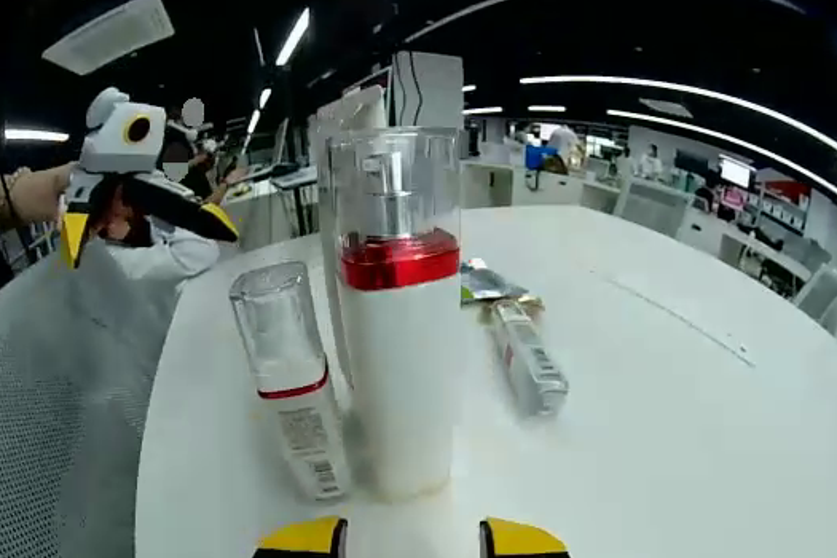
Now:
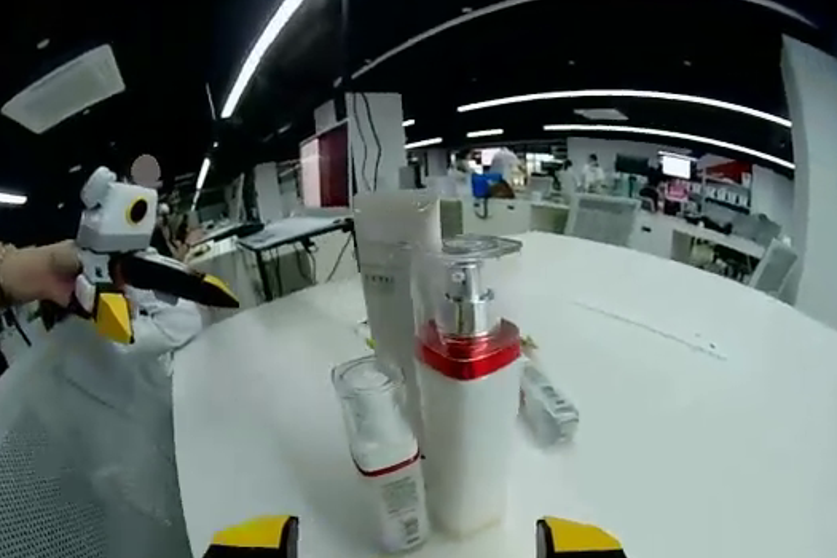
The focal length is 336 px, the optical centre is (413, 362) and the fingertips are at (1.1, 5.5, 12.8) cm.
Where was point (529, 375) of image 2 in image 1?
[521, 333]
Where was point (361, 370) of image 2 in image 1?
[266, 276]
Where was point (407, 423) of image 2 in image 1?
[310, 338]
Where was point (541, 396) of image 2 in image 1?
[529, 358]
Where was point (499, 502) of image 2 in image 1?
[442, 466]
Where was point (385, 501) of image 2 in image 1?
[285, 433]
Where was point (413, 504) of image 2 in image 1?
[322, 444]
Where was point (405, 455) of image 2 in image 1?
[309, 378]
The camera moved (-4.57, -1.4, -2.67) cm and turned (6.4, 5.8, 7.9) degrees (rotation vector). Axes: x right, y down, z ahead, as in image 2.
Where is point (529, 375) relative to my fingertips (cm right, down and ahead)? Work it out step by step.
Same point in image 1: (521, 333)
Lens distortion: small
Corrected for the turn = (521, 333) rotated by (-6.4, -5.8, -7.9) degrees = (482, 359)
Disparity in x = 482 - 529 = -47 px
Pixels from centre = 482 - 413 = 69 px
Depth = (focal length × move right - pixels from centre × move ahead) / disparity = (336 × (-4.57) - 69 × (-2.67)) / (-47) = (-1535.52 - (-184.23)) / (-47) = -1351.29 / (-47) = 28.8 cm
Right of the camera ≈ 10.4 cm
Down from the camera ≈ 1.2 cm
Offset = (right, down, depth) - fingertips = (10.4, 1.2, 28.8) - (1.1, 5.5, 12.8) = (9.3, -4.3, 16.0) cm
Is that point where the fingertips would close? no
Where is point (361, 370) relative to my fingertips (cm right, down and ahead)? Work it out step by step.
Same point in image 1: (266, 276)
Lens distortion: too large to triangulate
Depth ≈ 13.6 cm
Right of the camera = (x - centre x) × depth / focal length = (361 - 413) × 13.6 / 336 = -2.1 cm
Down from the camera = (y - centre y) × depth / focal length = (370 - 362) × 13.6 / 336 = 0.3 cm
Offset = (right, down, depth) - fingertips = (-2.1, 0.3, 13.6) - (1.1, 5.5, 12.8) = (-3.2, -5.2, 0.8) cm
Is that point where the fingertips would close? no
